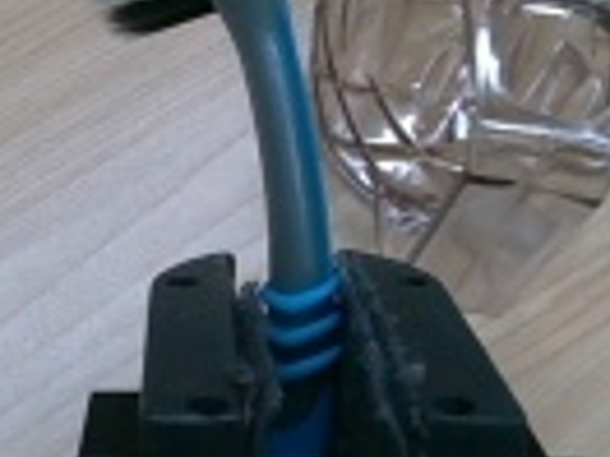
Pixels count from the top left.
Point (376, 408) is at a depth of 0.085 m.
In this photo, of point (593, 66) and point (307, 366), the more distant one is point (593, 66).
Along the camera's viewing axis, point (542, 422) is 0.209 m out.
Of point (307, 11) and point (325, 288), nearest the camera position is point (325, 288).
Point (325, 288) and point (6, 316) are 0.127 m apart.
